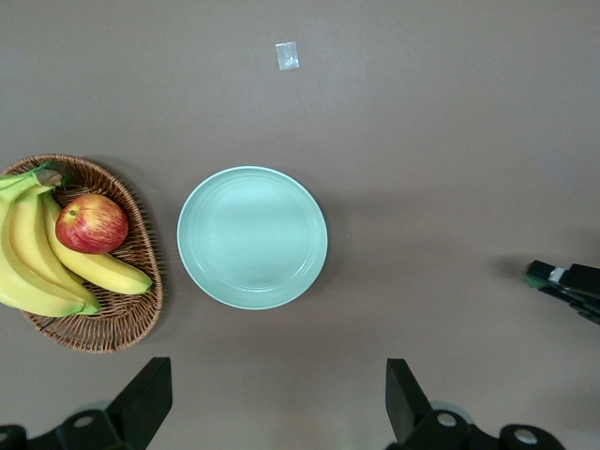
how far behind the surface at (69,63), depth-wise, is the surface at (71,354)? Approximately 0.110 m
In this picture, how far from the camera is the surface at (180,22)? Approximately 0.433 m
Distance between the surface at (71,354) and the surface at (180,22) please Approximately 0.504 m
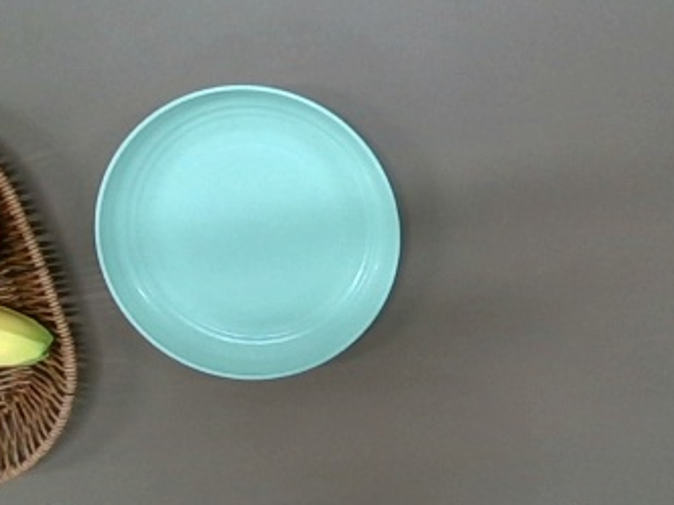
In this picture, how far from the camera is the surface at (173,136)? Approximately 0.513 m
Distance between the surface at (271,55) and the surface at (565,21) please Approximately 0.190 m
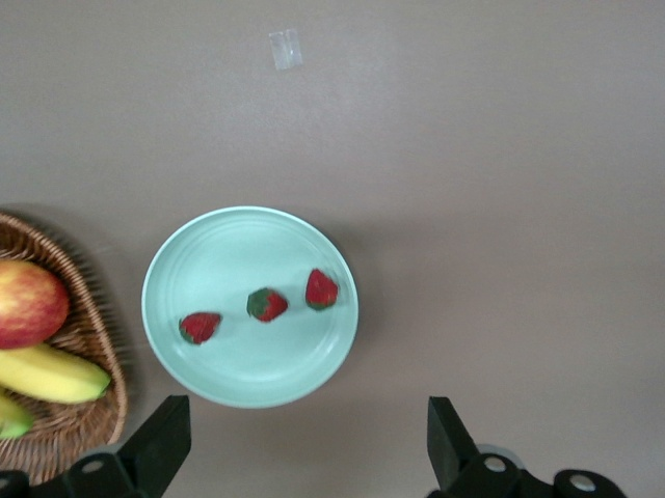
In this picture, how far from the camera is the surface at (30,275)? Approximately 0.325 m
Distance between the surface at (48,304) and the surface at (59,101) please Approximately 0.175 m
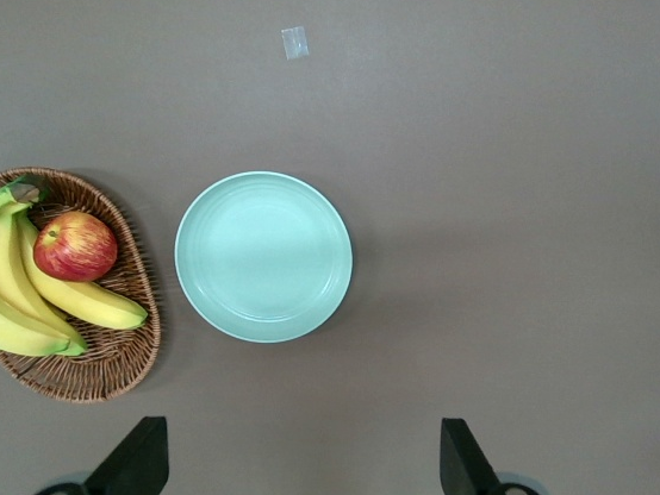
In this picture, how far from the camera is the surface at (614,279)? Approximately 0.540 m
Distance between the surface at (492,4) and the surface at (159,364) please Approximately 0.560 m
